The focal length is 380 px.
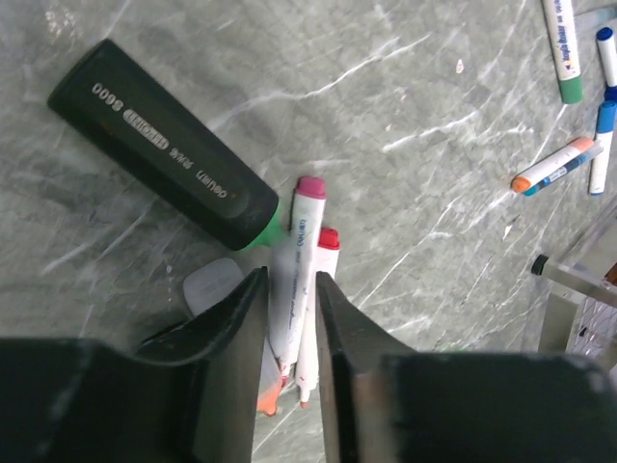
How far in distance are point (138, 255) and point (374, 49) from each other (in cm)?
12.7

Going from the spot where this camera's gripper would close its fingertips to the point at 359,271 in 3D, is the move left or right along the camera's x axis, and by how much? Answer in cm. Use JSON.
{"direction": "right", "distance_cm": 3.5}

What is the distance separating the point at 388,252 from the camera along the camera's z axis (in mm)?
225

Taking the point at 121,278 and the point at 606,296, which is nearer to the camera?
the point at 121,278

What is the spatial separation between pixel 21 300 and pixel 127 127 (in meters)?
0.06

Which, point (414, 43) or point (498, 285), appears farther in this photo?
point (498, 285)

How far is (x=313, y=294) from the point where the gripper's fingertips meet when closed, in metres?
0.03

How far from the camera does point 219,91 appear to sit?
127 millimetres

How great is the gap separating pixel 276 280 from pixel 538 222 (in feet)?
1.02

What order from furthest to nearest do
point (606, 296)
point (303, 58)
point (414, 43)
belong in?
1. point (606, 296)
2. point (414, 43)
3. point (303, 58)

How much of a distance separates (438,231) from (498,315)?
0.20m

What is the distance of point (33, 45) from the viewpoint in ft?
0.31

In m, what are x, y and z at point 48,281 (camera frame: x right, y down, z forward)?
(-0.081, 0.015, 0.117)

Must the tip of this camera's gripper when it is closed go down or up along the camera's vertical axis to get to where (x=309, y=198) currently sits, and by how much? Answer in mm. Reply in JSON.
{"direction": "up", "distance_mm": 33}

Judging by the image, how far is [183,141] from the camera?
111mm

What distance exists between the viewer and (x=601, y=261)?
43.3 cm

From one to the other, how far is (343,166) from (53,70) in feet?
0.38

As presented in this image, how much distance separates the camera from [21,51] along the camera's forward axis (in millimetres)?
93

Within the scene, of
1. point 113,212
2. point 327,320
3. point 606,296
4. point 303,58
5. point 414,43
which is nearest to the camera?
point 327,320

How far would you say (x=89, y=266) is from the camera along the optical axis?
0.12m

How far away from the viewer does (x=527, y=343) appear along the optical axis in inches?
20.47

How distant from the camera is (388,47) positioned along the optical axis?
0.17 m

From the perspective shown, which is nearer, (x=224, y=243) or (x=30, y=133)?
(x=30, y=133)

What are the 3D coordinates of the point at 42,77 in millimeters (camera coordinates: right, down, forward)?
(-69, -41, 97)

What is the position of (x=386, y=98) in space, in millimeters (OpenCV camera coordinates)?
(37, -63, 176)

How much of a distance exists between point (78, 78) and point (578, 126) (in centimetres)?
39.5

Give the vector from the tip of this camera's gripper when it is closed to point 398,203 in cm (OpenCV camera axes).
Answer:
(5.7, -3.5, 6.4)
